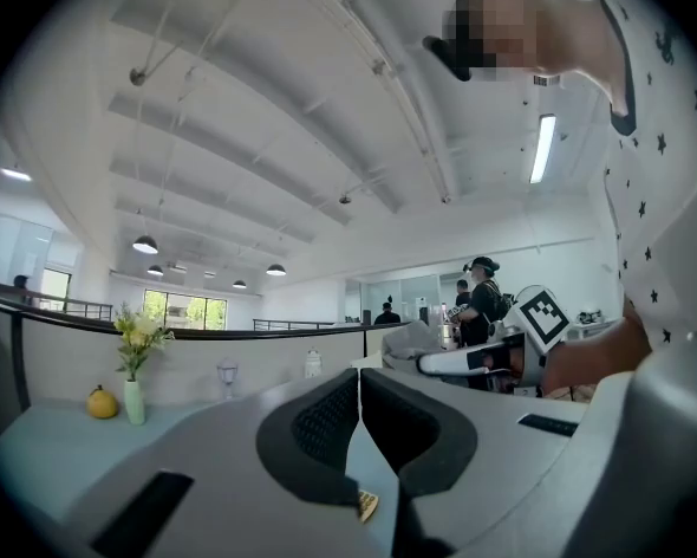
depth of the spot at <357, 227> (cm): 494
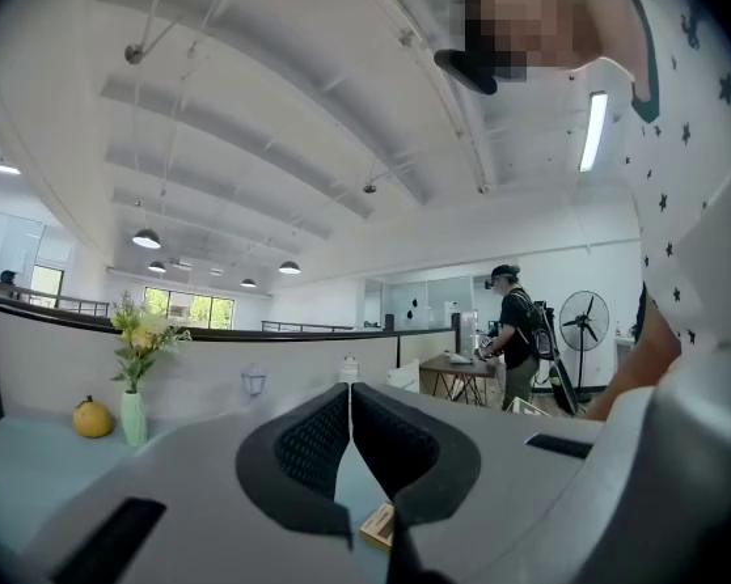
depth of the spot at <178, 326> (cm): 36
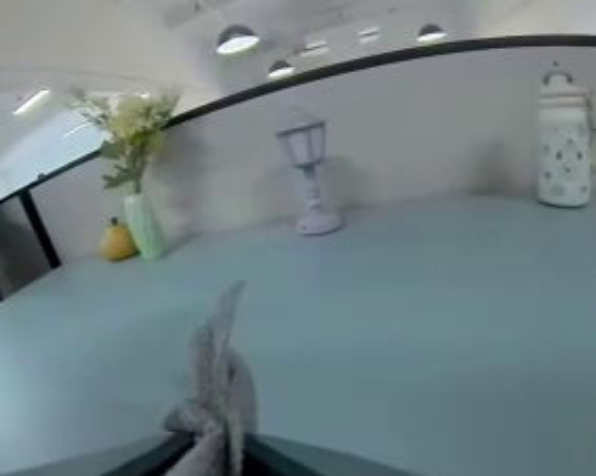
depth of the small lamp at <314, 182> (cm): 50
